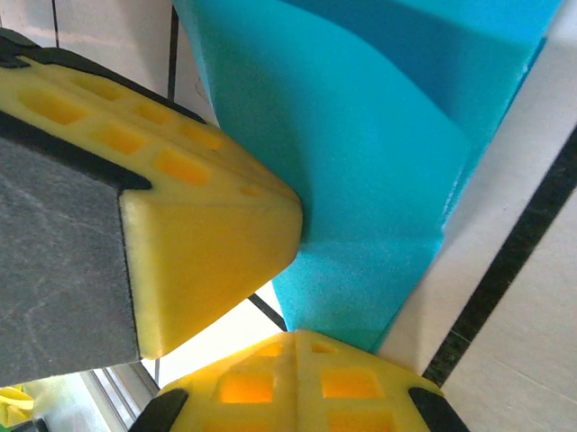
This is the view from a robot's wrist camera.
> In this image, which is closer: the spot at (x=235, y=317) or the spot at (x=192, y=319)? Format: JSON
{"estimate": "spot at (x=192, y=319)"}
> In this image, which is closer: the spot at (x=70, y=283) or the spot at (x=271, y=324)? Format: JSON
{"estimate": "spot at (x=70, y=283)"}
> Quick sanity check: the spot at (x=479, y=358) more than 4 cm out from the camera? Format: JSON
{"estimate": true}
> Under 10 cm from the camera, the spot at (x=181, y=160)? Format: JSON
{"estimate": true}
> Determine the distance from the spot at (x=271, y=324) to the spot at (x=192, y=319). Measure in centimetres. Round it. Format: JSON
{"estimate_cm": 4}
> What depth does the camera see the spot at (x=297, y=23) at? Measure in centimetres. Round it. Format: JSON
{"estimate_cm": 7}
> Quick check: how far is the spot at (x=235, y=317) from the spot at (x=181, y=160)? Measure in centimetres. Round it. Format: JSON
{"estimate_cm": 6}
